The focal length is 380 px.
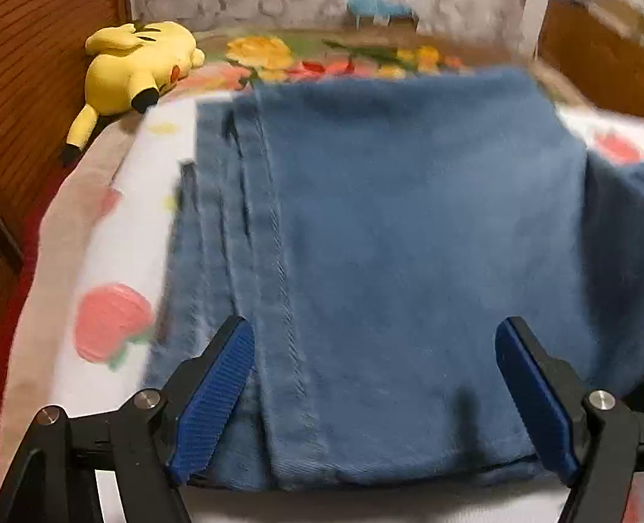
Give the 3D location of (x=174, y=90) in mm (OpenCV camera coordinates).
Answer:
(-366, -394, 793)

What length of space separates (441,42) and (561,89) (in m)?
0.473

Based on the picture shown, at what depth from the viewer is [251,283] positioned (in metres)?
0.155

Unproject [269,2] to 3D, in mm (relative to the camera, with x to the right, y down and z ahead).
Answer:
(-303, -1257, 1550)

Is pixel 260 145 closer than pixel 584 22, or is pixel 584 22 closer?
pixel 260 145

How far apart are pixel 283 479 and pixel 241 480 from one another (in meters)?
0.015

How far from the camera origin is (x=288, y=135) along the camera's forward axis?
20.0 cm

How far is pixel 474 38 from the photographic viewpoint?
1689mm

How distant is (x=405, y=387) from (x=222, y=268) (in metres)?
0.091

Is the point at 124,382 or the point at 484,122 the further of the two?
the point at 484,122

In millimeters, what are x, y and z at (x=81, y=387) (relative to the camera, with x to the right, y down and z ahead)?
(-116, 61, 147)

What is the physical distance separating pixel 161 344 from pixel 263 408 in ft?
0.186

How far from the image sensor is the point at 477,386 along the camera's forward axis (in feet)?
0.411

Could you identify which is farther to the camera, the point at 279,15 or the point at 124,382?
the point at 279,15

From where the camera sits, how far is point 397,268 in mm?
158

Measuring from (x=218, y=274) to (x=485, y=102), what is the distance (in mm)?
181

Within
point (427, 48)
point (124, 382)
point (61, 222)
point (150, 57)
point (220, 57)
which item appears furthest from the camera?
point (427, 48)

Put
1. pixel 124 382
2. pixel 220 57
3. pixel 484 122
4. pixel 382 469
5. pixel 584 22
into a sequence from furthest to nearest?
pixel 584 22 > pixel 220 57 > pixel 484 122 > pixel 124 382 > pixel 382 469

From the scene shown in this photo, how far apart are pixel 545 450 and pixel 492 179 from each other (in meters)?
0.145

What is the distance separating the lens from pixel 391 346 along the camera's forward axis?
0.138m

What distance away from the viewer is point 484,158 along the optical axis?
18.7cm

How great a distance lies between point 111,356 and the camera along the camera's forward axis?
15.8 cm

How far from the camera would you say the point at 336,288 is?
15.3 centimetres
